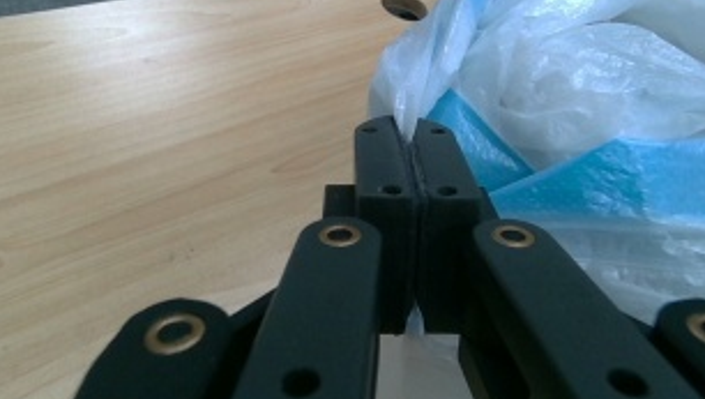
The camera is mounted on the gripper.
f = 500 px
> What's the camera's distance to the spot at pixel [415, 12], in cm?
~48.9 cm
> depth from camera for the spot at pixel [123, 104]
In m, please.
~0.335 m
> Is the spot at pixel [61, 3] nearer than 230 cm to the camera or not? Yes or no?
yes
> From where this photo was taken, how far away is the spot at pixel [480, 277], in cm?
~7.4 cm
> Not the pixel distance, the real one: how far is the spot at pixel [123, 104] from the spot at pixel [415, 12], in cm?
~29.3 cm
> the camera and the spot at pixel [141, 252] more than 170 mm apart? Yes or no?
yes
